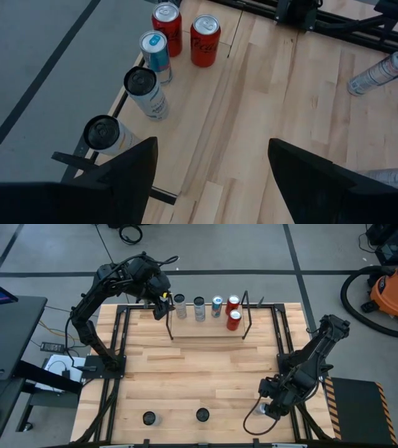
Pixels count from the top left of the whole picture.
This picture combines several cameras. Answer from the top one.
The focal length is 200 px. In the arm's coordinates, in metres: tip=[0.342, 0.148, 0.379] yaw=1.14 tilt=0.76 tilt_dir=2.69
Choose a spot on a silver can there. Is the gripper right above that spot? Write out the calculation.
Silver can there: at (102, 135)
Spot straight below the gripper: (203, 190)
Gap right in the picture: about -0.154 m
Gap up in the picture: about 0.067 m
Picture right, in the arm's axes = (cos(yaw), sin(yaw)) = (cos(1.14), sin(1.14)) = (0.418, 0.909)
Picture up, in the arm's axes = (-sin(yaw), cos(yaw)) = (-0.909, 0.418)
Move = gap right * picture right + gap up * picture up = -0.154 * (0.418, 0.909) + 0.067 * (-0.909, 0.418) = (-0.125, -0.112) m
Target = tip + move = (0.342, 0.148) + (-0.125, -0.112) = (0.217, 0.036) m
Length of the move = sqrt((-0.125)^2 + (-0.112)^2) = 0.168 m
Lined up (within 0.02 m)? 0.168 >= 0.02, so no
